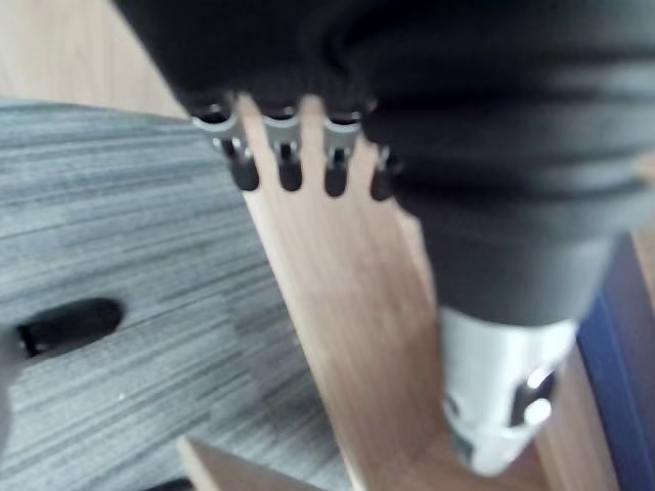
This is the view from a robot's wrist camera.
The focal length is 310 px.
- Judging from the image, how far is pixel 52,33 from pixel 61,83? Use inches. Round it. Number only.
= 4
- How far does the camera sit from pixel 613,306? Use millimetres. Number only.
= 357
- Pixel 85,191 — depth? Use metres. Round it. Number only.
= 0.49
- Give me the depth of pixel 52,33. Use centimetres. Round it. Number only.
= 33
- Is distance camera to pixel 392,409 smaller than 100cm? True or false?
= true
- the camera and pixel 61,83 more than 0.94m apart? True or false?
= false
